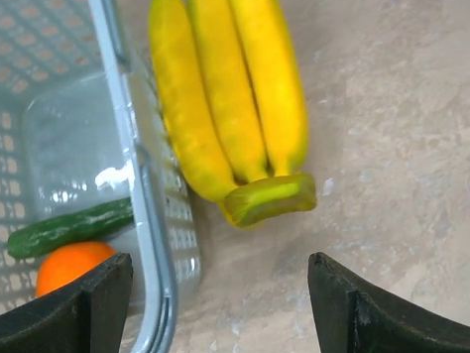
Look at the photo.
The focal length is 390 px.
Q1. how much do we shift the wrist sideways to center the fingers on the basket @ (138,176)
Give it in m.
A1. 0.041 meters to the left

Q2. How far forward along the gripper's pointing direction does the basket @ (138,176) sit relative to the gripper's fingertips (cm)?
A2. 5.7 centimeters

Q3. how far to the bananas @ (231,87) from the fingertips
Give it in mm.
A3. 180 millimeters

